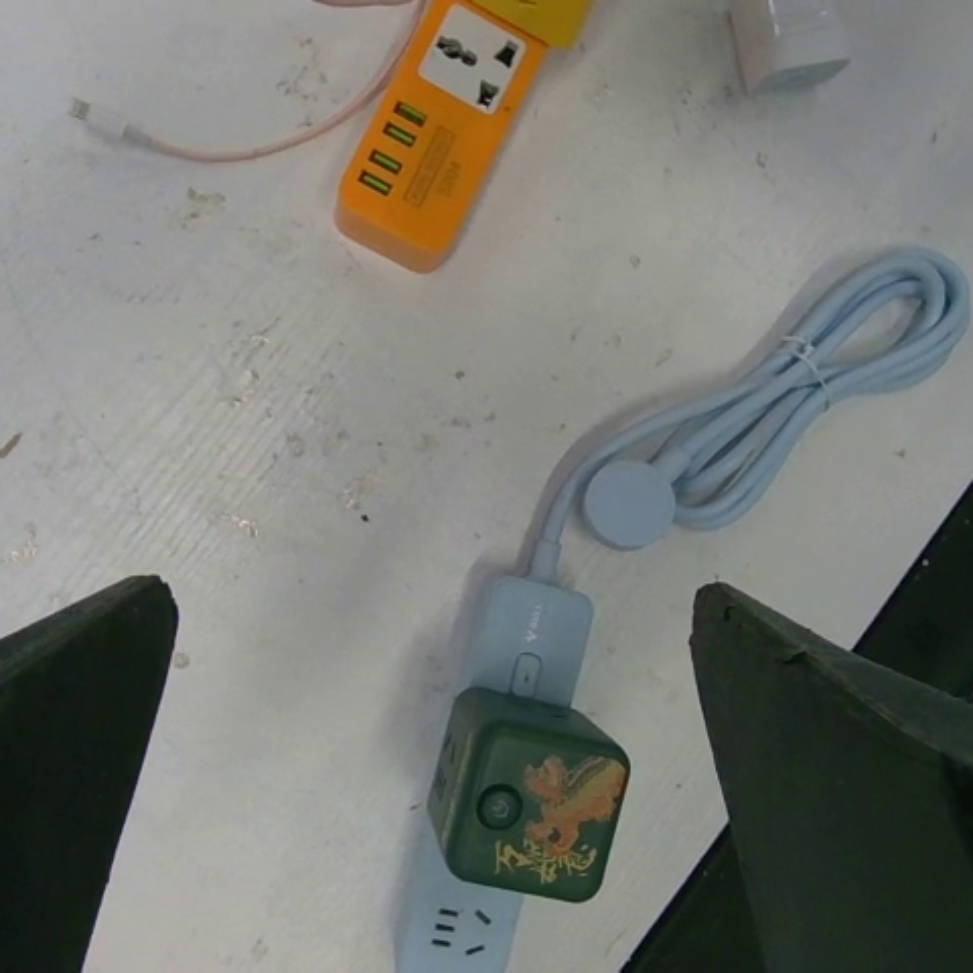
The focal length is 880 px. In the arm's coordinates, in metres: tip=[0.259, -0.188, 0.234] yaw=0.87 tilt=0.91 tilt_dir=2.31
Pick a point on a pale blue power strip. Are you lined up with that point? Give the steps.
Pale blue power strip: at (688, 467)
Going straight down, the gripper lands at: (363, 543)
Error right in the image ≈ 0.135 m
Error up in the image ≈ 0.033 m
Image right, in the arm's axes = (cos(yaw), sin(yaw)) = (cos(0.87), sin(0.87)) = (0.645, 0.764)
Image up, in the arm's axes = (-sin(yaw), cos(yaw)) = (-0.764, 0.645)
Move = error right × image right + error up × image up = 0.135 × (0.645, 0.764) + 0.033 × (-0.764, 0.645) = (0.062, 0.124) m
Target = tip + move = (0.259, -0.188) + (0.062, 0.124) = (0.321, -0.064) m
Distance to move = √(0.062² + 0.124²) = 0.139 m
Lined up (within 0.02 m)? 0.139 ≥ 0.02, so no
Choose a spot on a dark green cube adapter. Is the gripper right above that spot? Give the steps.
Dark green cube adapter: at (526, 791)
Going straight down, the gripper lands at: (363, 543)
Error right in the image ≈ 0.051 m
Error up in the image ≈ -0.080 m
Image right, in the arm's axes = (cos(yaw), sin(yaw)) = (cos(0.87), sin(0.87)) = (0.645, 0.764)
Image up, in the arm's axes = (-sin(yaw), cos(yaw)) = (-0.764, 0.645)
Move = error right × image right + error up × image up = 0.051 × (0.645, 0.764) + (-0.080) × (-0.764, 0.645) = (0.094, -0.013) m
Target = tip + move = (0.259, -0.188) + (0.094, -0.013) = (0.353, -0.201) m
Distance to move = √(0.094² + (-0.013)²) = 0.095 m
Lined up (within 0.02 m)? 0.095 ≥ 0.02, so no
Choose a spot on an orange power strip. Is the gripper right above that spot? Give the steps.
Orange power strip: at (418, 167)
Going straight down, the gripper lands at: (363, 543)
Error right in the image ≈ 0.019 m
Error up in the image ≈ 0.148 m
Image right, in the arm's axes = (cos(yaw), sin(yaw)) = (cos(0.87), sin(0.87)) = (0.645, 0.764)
Image up, in the arm's axes = (-sin(yaw), cos(yaw)) = (-0.764, 0.645)
Move = error right × image right + error up × image up = 0.019 × (0.645, 0.764) + 0.148 × (-0.764, 0.645) = (-0.101, 0.110) m
Target = tip + move = (0.259, -0.188) + (-0.101, 0.110) = (0.158, -0.078) m
Distance to move = √((-0.101)² + 0.110²) = 0.149 m
Lined up (within 0.02 m)? 0.149 ≥ 0.02, so no
